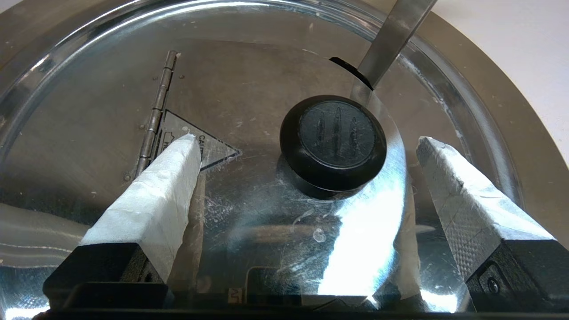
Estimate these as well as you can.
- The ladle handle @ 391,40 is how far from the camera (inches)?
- 5.7 in
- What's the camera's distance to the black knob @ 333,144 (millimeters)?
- 118 mm
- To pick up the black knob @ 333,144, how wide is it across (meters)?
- 0.043 m
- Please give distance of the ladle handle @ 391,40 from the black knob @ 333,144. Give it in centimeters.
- 6.9 cm
